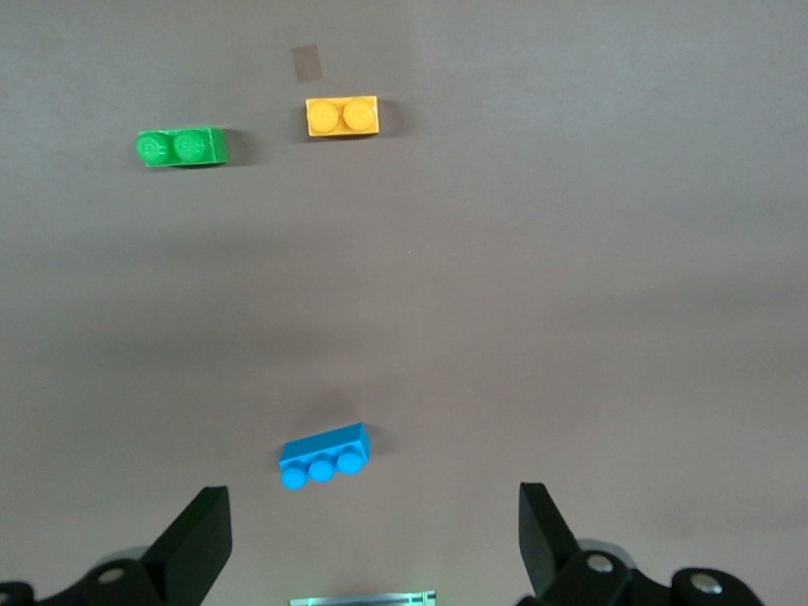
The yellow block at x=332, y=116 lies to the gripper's left.
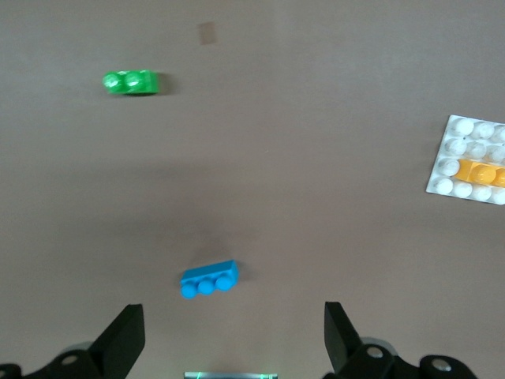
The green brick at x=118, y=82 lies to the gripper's left.
